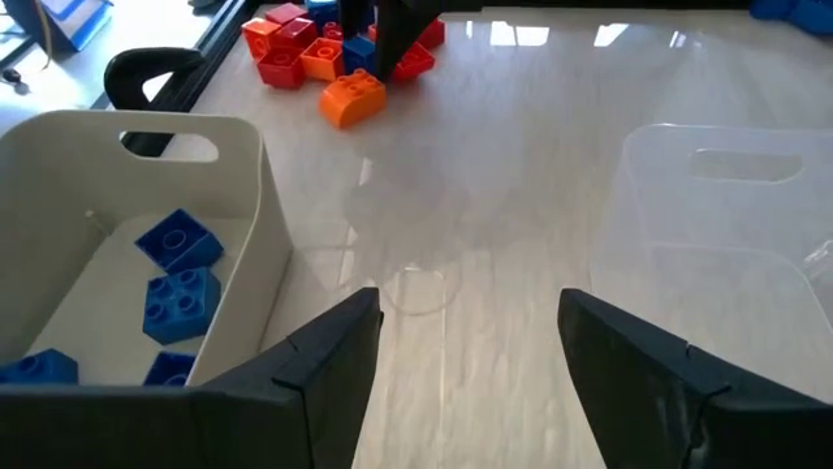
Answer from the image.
**If you faced the camera, which of your ears, right or left, would be farther from the red block located at (279, 65)?**
left

**Someone facing the camera is told to glance toward the small blue brick located at (184, 293). With 12 o'clock straight ahead, should they glance nearer 3 o'clock or 9 o'clock?**
3 o'clock

**Scanning the photo bottom row first and moving up, which gets encountered later, the small blue brick located at (184, 293) or the orange brick located at (352, 103)?**
the orange brick

**Should the photographer's focus distance for the small blue brick located at (184, 293) be set farther or nearer compared with that for the red block located at (279, 65)?**
nearer

**Would you be wrong to say the small blue brick located at (184, 293) is in neither the centre nor the right of the picture?**
no

